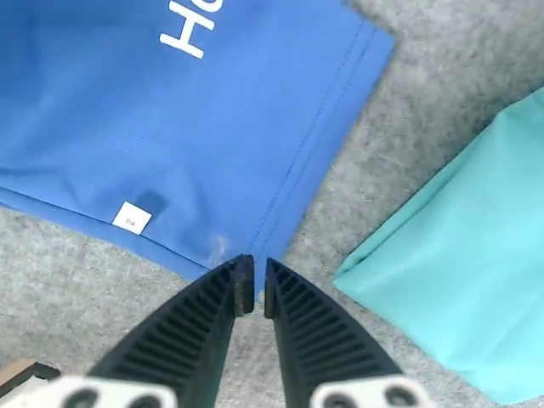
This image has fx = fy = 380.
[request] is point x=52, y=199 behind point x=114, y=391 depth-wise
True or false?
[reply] true
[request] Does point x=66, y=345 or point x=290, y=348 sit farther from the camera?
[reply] point x=66, y=345
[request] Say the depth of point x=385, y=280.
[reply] 8.0 inches
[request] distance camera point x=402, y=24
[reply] 7.0 inches
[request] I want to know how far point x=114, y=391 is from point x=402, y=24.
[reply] 7.1 inches
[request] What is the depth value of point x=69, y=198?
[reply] 7.8 inches
